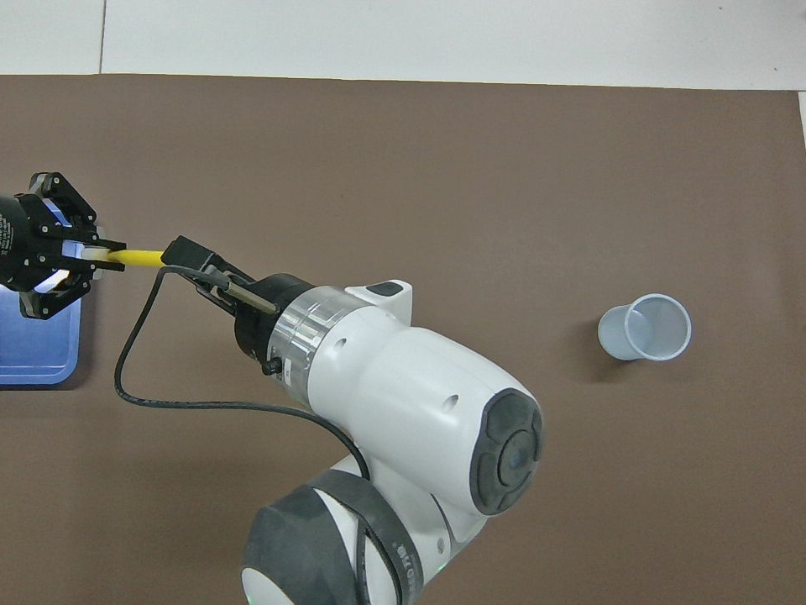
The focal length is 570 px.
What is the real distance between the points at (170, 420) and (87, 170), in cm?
40.8
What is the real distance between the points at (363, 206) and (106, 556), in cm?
63.9
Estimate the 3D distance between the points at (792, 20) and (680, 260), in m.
0.472
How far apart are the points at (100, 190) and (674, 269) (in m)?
0.902
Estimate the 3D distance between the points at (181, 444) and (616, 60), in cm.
92.0
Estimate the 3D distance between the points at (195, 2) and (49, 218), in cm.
60.4
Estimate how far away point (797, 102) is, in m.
0.935
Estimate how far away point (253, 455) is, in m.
0.848
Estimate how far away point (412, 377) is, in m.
0.328
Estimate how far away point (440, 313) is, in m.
0.885
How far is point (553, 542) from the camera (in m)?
0.834
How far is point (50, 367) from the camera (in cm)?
84.8
